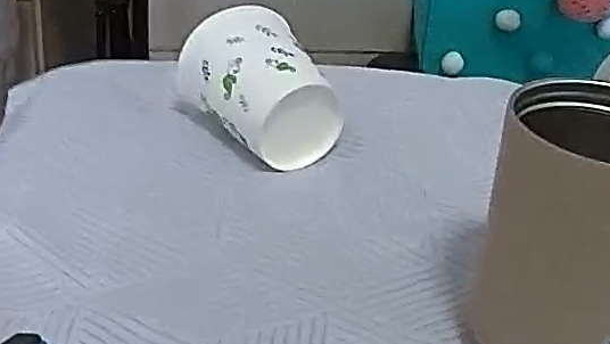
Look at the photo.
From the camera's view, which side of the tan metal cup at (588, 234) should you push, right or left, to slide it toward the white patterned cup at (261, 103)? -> right
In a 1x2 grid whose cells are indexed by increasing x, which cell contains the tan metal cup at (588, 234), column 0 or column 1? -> column 1
